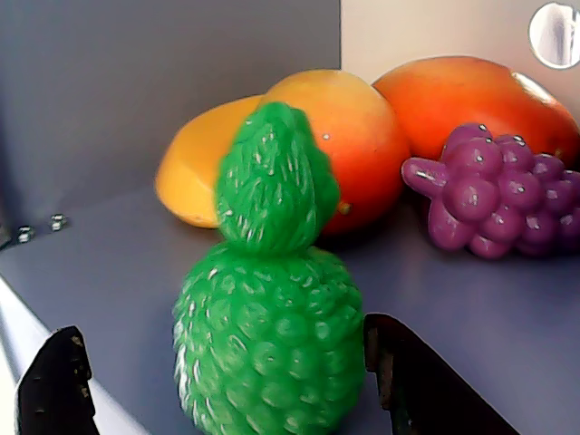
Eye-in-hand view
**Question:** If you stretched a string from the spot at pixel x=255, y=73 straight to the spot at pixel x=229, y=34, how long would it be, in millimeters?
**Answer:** About 27 mm.

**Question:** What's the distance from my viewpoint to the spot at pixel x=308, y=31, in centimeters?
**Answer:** The spot at pixel x=308, y=31 sits about 32.4 cm away.

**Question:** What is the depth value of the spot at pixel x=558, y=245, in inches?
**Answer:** Maybe 7.9 in.

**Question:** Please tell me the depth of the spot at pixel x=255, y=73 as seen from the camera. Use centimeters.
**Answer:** The depth is 30.8 cm.

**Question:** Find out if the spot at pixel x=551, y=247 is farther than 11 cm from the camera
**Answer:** yes

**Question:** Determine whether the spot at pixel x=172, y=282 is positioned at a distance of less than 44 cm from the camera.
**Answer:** yes

